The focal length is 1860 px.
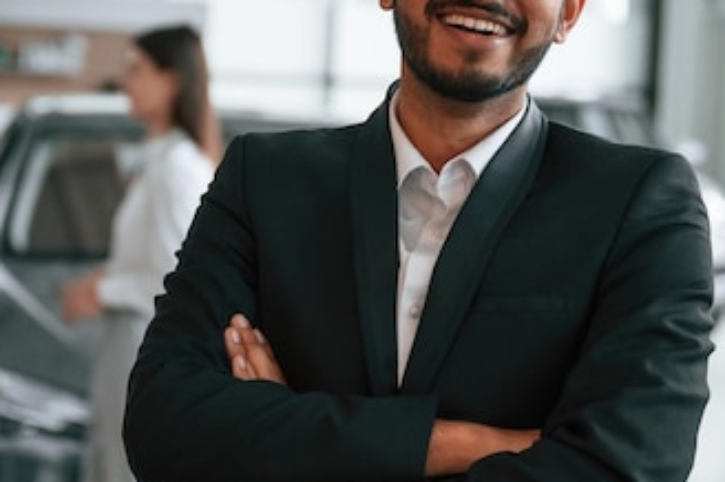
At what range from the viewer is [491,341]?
68.6 inches

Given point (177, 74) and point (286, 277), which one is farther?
point (177, 74)

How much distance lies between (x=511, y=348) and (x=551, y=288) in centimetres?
7

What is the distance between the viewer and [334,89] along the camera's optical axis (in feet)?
62.9

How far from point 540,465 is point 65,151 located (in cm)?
408

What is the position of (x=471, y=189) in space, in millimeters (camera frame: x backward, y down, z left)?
(-1810, -50, -106)

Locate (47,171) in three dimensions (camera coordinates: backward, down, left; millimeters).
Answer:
(-5569, -210, 949)

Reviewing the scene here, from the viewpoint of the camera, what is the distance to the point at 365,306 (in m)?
1.76

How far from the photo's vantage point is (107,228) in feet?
18.3

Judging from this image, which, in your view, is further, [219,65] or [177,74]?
[219,65]

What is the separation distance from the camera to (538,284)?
1753 millimetres

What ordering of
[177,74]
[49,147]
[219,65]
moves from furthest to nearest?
[219,65], [49,147], [177,74]

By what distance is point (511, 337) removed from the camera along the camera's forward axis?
1.74 metres

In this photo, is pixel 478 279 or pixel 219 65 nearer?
pixel 478 279

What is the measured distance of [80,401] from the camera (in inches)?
183

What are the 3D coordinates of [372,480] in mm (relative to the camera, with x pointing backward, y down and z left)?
(-1725, 222, -9)

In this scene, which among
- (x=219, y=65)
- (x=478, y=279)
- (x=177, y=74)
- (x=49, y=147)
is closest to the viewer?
(x=478, y=279)

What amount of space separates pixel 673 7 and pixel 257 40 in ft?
14.3

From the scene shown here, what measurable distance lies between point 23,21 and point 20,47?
0.27 meters

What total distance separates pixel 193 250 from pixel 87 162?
376 centimetres

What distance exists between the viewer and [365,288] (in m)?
1.76

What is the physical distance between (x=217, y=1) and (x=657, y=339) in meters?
17.2

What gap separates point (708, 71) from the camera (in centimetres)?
1905
